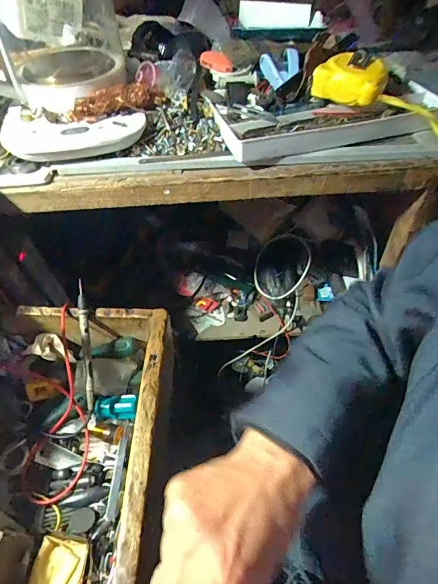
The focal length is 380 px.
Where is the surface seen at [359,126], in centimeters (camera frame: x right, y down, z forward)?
(16.1, -19.0, 43.1)

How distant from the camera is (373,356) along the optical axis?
36.2cm

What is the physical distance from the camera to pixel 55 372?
1.562ft

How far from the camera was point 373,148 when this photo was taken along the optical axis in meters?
0.445

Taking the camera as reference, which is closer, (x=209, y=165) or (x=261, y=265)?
(x=209, y=165)

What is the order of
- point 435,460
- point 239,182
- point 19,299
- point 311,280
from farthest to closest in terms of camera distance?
point 311,280 → point 19,299 → point 239,182 → point 435,460

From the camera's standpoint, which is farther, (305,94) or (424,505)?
(305,94)

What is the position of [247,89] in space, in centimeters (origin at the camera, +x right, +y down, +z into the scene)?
(3.6, -25.6, 47.2)

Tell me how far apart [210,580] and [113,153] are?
41.2 cm

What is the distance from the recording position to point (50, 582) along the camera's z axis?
14.72 inches

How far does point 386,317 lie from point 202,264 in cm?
50.7

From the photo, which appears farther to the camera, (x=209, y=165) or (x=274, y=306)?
(x=274, y=306)

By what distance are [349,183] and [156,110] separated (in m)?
0.252

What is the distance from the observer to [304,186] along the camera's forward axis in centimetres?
44.0

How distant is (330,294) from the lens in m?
0.743

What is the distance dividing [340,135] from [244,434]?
1.114 feet

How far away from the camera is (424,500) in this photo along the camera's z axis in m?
0.256

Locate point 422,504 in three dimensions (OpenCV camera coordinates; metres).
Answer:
(0.133, 0.139, 0.257)

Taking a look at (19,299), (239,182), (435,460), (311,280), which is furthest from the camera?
(311,280)

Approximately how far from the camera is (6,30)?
52.4 cm

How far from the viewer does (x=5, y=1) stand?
49.7 centimetres

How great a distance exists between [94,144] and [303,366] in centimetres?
33.6

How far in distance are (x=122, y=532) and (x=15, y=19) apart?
63.7cm
